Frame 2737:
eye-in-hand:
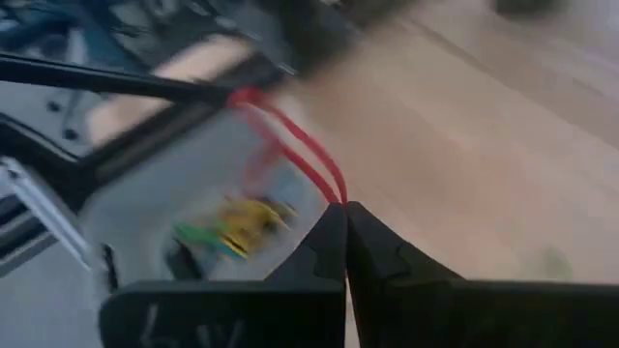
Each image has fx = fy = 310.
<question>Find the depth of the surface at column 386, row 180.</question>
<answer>32.8 cm</answer>
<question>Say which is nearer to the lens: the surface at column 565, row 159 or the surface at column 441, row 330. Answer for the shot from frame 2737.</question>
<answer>the surface at column 441, row 330</answer>
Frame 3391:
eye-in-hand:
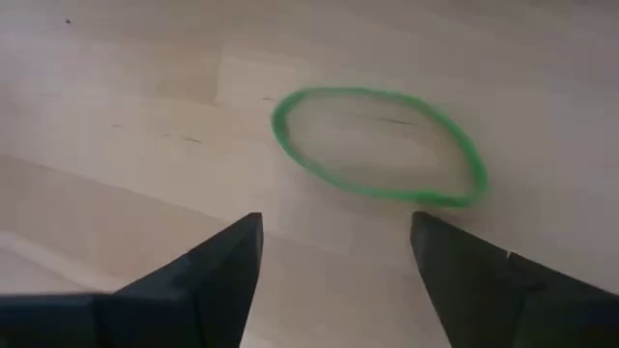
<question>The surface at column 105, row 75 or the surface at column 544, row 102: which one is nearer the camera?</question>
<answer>the surface at column 544, row 102</answer>
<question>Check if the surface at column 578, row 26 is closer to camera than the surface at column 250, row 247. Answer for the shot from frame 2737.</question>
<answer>no</answer>
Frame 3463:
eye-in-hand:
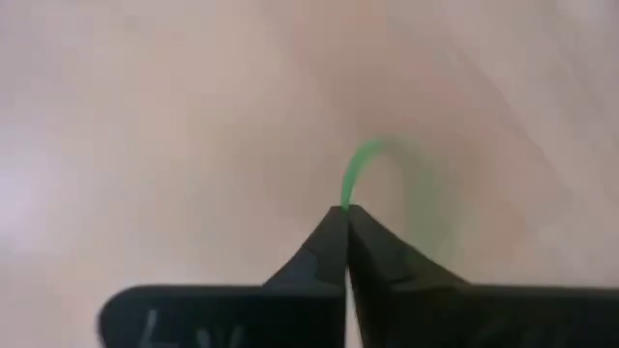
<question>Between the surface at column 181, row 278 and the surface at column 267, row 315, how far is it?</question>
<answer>12.5 cm</answer>
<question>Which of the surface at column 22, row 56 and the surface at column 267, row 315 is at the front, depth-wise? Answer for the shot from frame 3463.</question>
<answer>the surface at column 267, row 315</answer>
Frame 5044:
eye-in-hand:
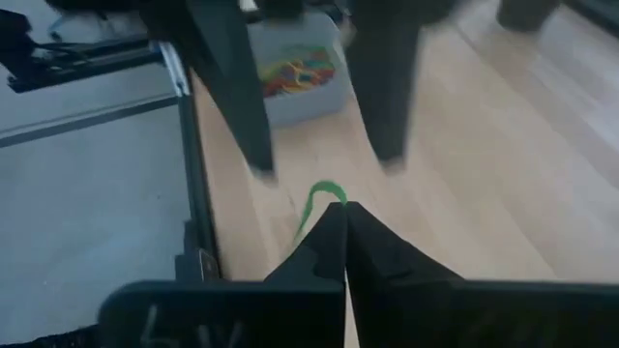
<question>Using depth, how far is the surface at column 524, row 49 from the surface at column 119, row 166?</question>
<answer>158.6 cm</answer>
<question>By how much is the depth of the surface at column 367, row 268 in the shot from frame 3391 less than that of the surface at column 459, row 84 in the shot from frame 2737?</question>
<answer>25.4 cm</answer>
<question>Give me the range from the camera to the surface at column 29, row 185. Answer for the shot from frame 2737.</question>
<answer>32.5 cm</answer>
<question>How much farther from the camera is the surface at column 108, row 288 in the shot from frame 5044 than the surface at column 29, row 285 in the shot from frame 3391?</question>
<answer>96.5 cm</answer>
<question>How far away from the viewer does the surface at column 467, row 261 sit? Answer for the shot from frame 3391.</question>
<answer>7.5 cm</answer>
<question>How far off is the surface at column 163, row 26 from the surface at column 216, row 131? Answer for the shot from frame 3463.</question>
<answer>4.3 cm</answer>
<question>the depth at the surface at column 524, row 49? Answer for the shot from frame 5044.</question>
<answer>54.9 cm</answer>
